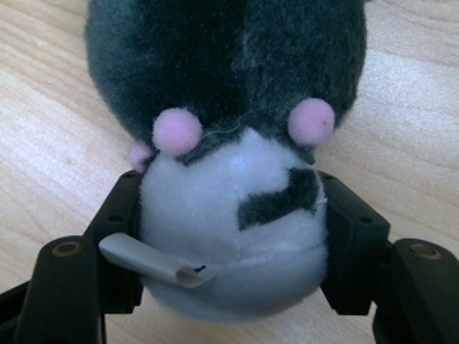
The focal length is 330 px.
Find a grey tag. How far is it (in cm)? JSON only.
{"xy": [153, 261], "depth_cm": 6.9}
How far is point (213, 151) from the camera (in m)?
0.071
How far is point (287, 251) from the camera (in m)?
0.073
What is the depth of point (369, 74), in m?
0.111
